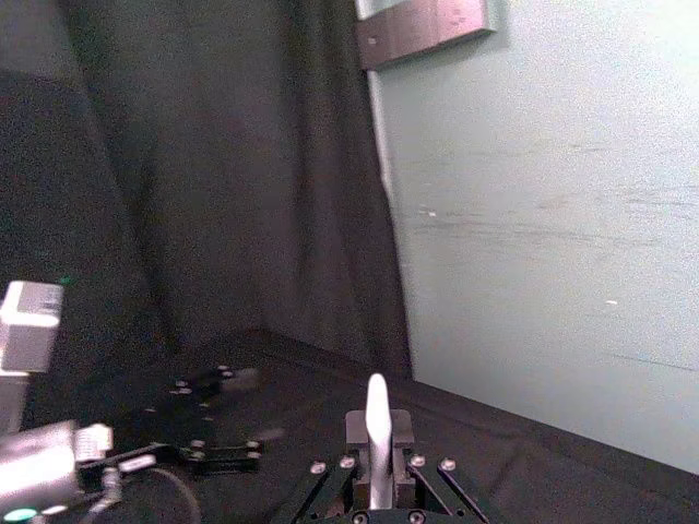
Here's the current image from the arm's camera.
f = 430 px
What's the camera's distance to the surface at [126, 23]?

Around 666 mm

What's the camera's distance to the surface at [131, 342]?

Around 746 mm

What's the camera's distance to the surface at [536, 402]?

Around 809 mm

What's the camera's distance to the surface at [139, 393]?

Around 684 mm

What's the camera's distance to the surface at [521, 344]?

Around 799 mm

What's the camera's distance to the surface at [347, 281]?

Around 935 mm

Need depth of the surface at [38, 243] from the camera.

Around 643 mm

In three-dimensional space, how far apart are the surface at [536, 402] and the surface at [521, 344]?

Around 118 mm

